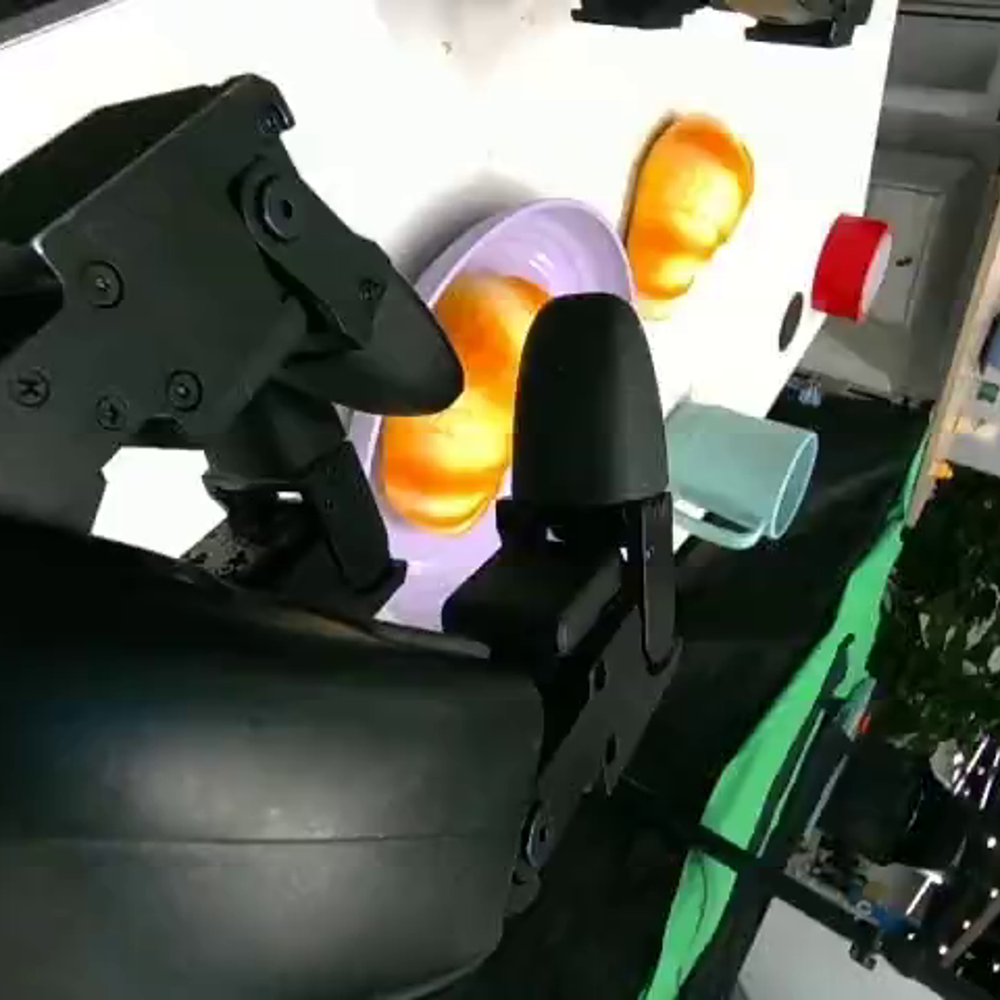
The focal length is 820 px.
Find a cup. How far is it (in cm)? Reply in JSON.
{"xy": [742, 467], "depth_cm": 55.9}
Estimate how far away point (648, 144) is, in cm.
42.0
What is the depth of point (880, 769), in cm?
303.4
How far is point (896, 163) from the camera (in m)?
2.180
